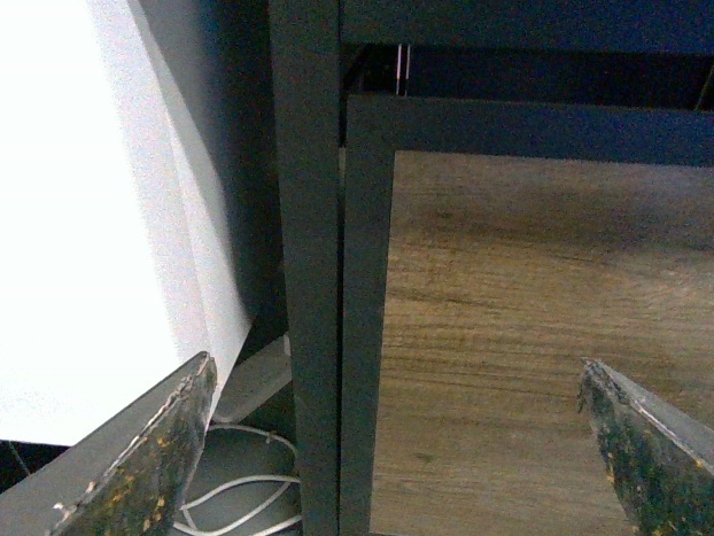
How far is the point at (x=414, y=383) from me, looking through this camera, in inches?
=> Approx. 14.4in.
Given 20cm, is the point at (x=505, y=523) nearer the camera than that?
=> No.
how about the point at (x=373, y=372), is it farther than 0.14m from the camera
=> Yes.
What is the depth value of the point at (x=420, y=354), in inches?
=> Approx. 13.6in.
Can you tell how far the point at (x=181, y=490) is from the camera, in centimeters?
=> Approx. 8.9cm.
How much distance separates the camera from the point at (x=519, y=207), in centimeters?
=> Approx. 27.8cm.
